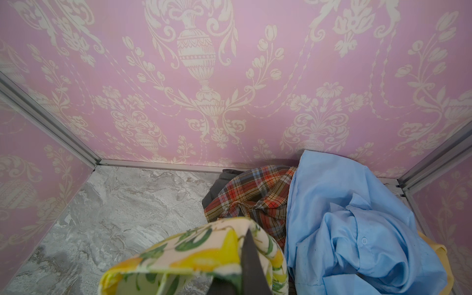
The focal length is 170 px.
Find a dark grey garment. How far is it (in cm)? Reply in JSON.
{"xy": [230, 173], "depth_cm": 50.8}
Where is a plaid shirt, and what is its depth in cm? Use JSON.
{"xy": [254, 195], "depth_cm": 44.7}
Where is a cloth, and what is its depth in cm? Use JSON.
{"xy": [356, 249], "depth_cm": 33.1}
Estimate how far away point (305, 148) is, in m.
0.504
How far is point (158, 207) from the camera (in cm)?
55.7
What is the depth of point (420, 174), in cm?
48.0
